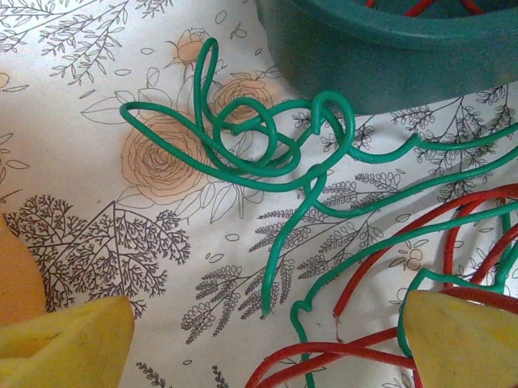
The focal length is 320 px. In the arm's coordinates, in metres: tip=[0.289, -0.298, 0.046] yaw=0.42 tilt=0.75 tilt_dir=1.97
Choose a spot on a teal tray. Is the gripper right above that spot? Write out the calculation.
Teal tray: at (391, 61)
Spot straight below the gripper: (266, 305)
Error right in the picture ≈ 0.036 m
Error up in the picture ≈ 0.067 m
Picture right, in the arm's axes = (cos(yaw), sin(yaw)) = (cos(0.42), sin(0.42)) = (0.913, 0.408)
Picture up, in the arm's axes = (-sin(yaw), cos(yaw)) = (-0.408, 0.913)
Move = error right × picture right + error up × picture up = 0.036 × (0.913, 0.408) + 0.067 × (-0.408, 0.913) = (0.006, 0.076) m
Target = tip + move = (0.289, -0.298) + (0.006, 0.076) = (0.295, -0.222) m
Length of the move = √(0.006² + 0.076²) = 0.076 m
Lined up (within 0.02 m)? 0.076 ≥ 0.02, so no
